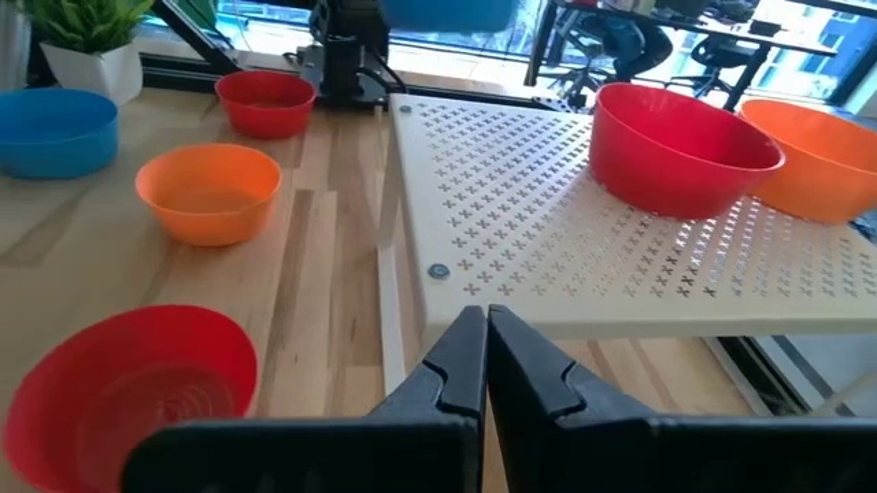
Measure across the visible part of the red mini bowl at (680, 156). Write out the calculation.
Physical span ≈ 9.3 cm
Edge pixels: (594, 131), (758, 182)
Span in pixels = √((758 − 594)² + (182 − 131)²) = 172 px
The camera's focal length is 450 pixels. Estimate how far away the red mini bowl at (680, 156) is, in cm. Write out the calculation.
Distance = focal length × physical span ÷ span in pixels = 450 × 9.3 ÷ 172 = 24.3 cm
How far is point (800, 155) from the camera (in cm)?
27.8
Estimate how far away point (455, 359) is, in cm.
7.5
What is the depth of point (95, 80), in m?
0.507
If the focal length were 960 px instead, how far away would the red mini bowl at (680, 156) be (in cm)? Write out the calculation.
Distance = focal length × physical span ÷ span in pixels = 960 × 9.3 ÷ 172 = 51.9 cm
